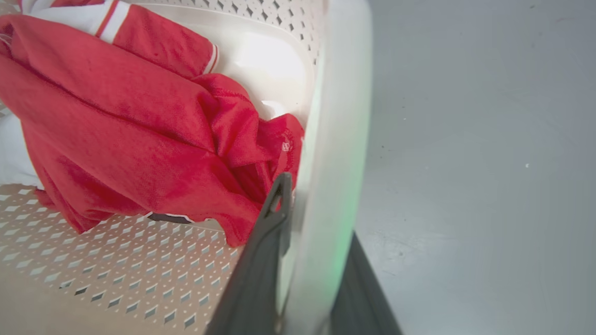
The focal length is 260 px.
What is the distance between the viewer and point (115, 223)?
0.706ft

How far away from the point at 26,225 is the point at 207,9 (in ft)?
0.76

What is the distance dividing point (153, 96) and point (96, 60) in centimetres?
3.9

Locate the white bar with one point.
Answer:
[340,110]

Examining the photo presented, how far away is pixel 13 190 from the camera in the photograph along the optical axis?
8.24 inches

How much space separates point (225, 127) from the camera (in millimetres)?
199

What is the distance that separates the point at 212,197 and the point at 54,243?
0.13 metres

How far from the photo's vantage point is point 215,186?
185 millimetres

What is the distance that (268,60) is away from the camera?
228 millimetres

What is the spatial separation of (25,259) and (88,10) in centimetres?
18.3

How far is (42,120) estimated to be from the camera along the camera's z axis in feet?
0.49

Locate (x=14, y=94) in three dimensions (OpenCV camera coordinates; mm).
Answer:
(-174, -45, 145)

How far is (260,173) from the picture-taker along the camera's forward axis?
8.22 inches

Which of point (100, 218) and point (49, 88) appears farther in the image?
point (100, 218)

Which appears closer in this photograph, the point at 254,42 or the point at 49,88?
the point at 49,88

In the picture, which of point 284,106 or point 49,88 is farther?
point 284,106

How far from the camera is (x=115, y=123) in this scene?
0.16 meters

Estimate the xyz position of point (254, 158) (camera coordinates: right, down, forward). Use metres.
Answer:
(-0.035, -0.008, 0.203)
